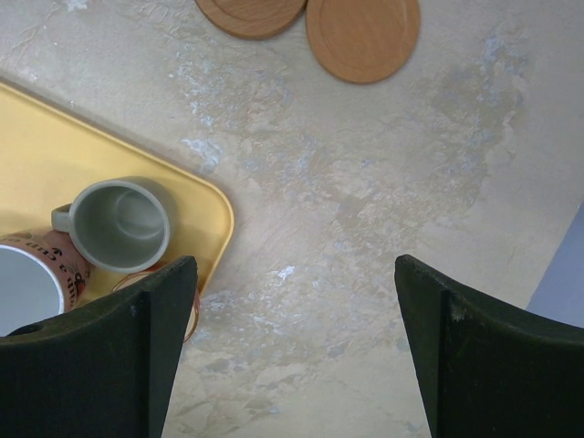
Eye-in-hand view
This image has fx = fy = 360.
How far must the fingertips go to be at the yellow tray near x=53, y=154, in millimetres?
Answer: 238
